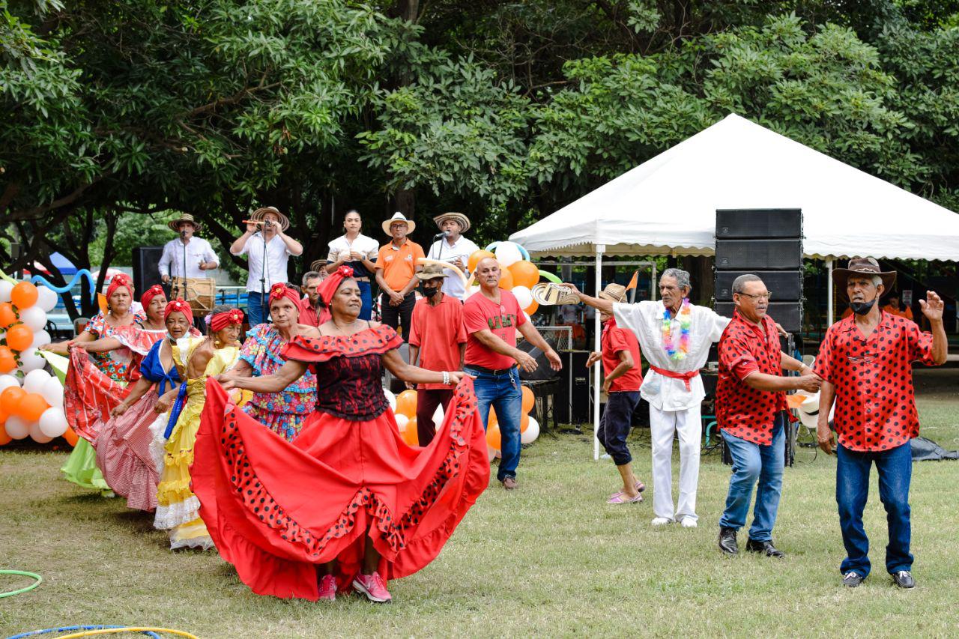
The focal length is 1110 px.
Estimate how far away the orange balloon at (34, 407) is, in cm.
1153.1
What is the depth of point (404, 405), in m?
10.734
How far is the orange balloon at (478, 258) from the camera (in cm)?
1214.1
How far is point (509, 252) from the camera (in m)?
12.867
